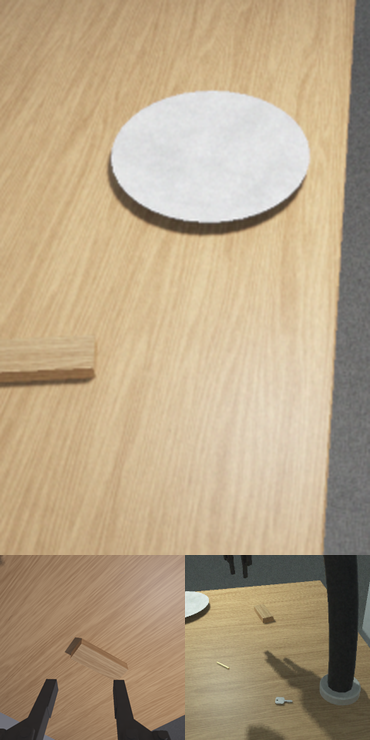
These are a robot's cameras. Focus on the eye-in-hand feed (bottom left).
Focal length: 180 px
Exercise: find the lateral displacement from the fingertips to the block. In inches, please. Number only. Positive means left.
-0.3
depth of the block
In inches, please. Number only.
12.4
